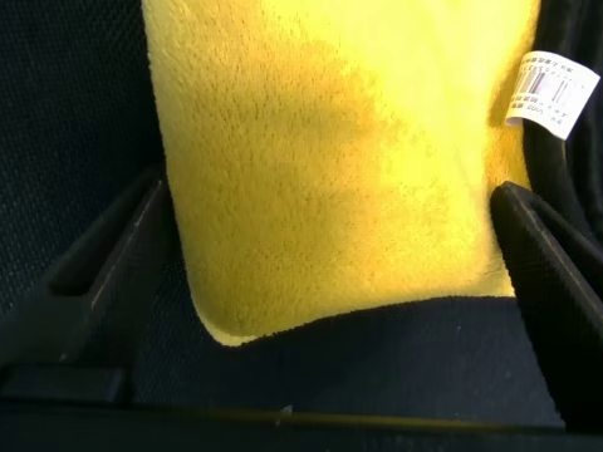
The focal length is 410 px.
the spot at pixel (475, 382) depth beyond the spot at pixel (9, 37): 4 inches
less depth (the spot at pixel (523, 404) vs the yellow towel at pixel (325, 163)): The yellow towel at pixel (325, 163)
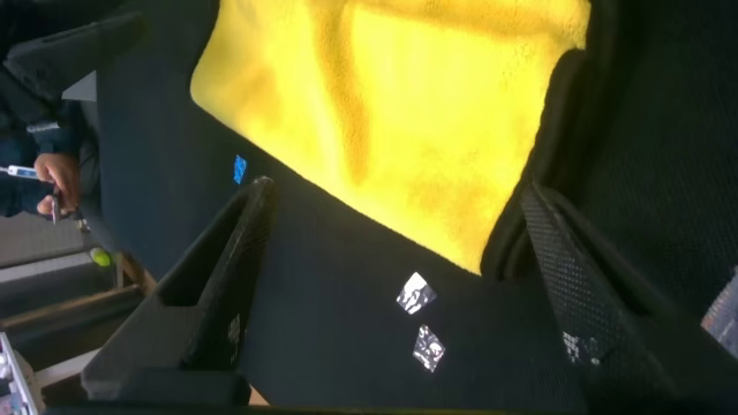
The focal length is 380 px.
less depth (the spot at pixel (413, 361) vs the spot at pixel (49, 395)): The spot at pixel (413, 361)
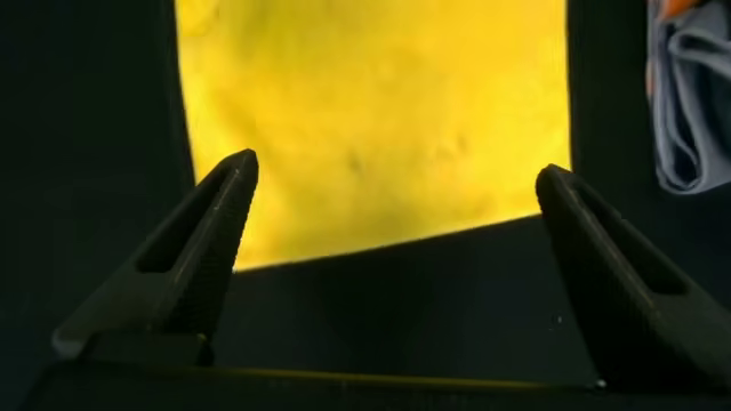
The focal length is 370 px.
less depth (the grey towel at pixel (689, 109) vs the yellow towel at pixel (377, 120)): The yellow towel
